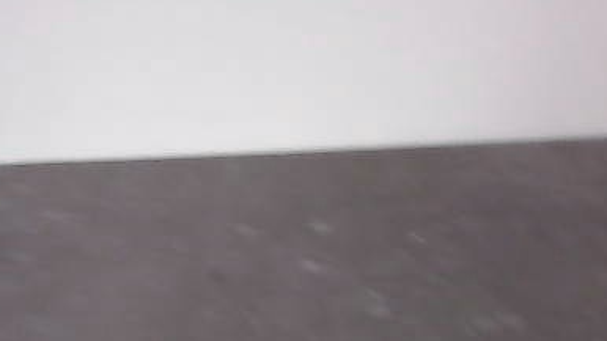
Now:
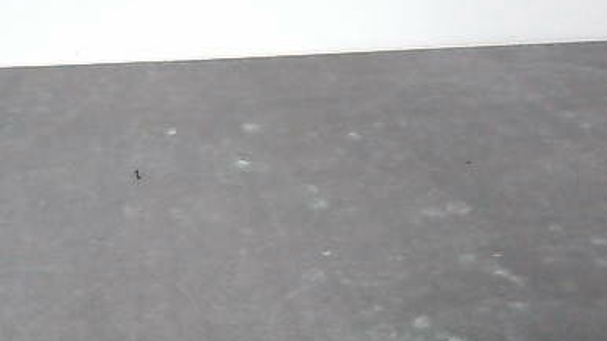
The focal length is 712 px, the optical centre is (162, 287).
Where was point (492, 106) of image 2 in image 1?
[554, 208]
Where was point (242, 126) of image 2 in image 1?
[313, 226]
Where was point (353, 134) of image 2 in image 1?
[417, 237]
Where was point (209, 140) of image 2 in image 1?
[281, 241]
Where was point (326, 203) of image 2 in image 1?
[387, 311]
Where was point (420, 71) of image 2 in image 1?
[486, 168]
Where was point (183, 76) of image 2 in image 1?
[259, 171]
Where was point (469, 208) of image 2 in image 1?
[522, 320]
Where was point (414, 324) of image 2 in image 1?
out of view
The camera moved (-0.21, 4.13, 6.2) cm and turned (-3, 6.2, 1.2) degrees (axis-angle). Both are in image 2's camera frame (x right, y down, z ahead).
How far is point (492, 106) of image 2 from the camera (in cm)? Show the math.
Same point in image 1: (554, 208)
Lens distortion: small
Corrected for the turn = (554, 208) rotated by (3, -6.2, -1.2) degrees = (459, 168)
Shift in y = 168 - 106 = 62 px
Pixels from centre = 168 - 287 = -119 px
Depth = (focal length * move down - pixels from centre * move ahead) / shift = (712 * 4.13 - (-119) * 6.2) / 62 = (2940.56 - (-737.8)) / 62 = 3678.36 / 62 = 59.3 cm
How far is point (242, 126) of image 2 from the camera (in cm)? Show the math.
Same point in image 1: (313, 226)
Lens distortion: small
Corrected for the turn = (313, 226) rotated by (3, -6.2, -1.2) degrees = (233, 187)
Shift in y = 187 - 126 = 61 px
Pixels from centre = 187 - 287 = -100 px
Depth = (focal length * move down - pixels from centre * move ahead) / shift = (712 * 4.13 - (-100) * 6.2) / 61 = (2940.56 - (-620)) / 61 = 3560.56 / 61 = 58.4 cm
